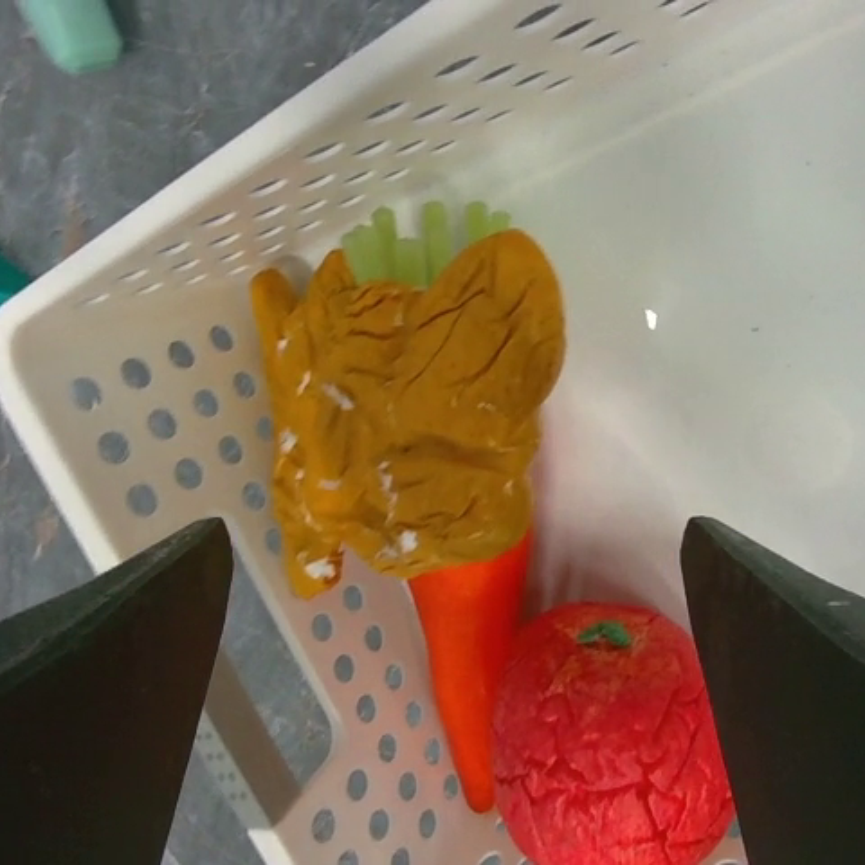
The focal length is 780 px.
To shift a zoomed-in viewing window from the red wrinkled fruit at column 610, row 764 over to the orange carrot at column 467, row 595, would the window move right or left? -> left
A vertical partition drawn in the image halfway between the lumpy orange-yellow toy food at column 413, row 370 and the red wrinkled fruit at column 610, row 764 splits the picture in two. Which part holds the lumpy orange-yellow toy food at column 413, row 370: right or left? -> left
